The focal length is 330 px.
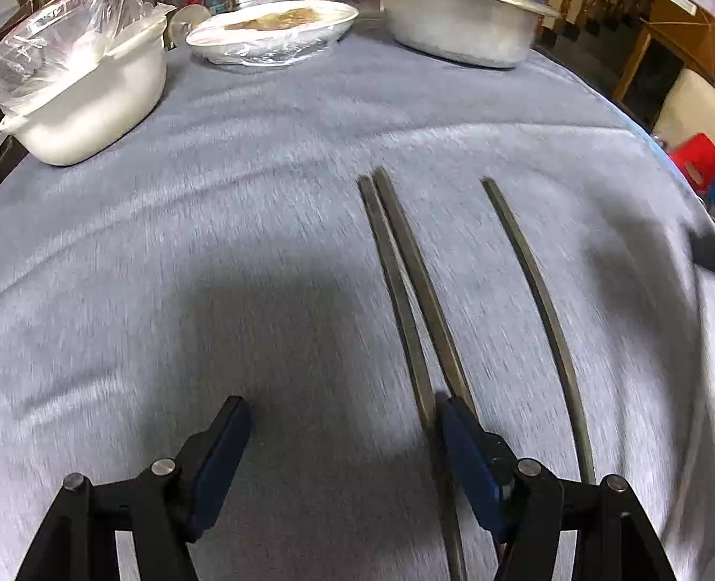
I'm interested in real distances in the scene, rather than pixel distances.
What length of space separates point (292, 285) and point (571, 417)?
0.146 meters

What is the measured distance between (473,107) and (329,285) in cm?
20.8

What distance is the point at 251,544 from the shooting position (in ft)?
0.310

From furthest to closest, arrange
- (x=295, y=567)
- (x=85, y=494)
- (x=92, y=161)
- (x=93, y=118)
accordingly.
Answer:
(x=92, y=161) → (x=93, y=118) → (x=295, y=567) → (x=85, y=494)

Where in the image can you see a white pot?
(91, 109)

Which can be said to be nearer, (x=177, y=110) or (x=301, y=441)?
(x=301, y=441)

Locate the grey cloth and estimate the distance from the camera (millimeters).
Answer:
[236,190], 176 millimeters

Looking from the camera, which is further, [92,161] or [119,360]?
[92,161]

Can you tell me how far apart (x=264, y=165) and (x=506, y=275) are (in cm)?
15.2

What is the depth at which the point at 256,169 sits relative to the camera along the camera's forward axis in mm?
185

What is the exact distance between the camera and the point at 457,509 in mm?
104

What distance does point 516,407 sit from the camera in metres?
0.124

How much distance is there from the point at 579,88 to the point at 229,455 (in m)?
0.534

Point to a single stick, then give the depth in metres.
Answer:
(531,281), 0.155 metres

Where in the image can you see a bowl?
(274,34)

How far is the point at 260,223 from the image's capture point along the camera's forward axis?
0.164m

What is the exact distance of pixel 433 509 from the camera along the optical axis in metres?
0.104

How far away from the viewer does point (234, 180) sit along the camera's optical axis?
18.0 cm

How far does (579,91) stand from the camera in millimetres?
307

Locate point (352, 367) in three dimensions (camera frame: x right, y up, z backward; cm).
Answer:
(-0.2, -3.1, -13.1)

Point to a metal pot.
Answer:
(456,18)

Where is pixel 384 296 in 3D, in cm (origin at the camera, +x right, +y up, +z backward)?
(1.2, -0.2, -14.7)
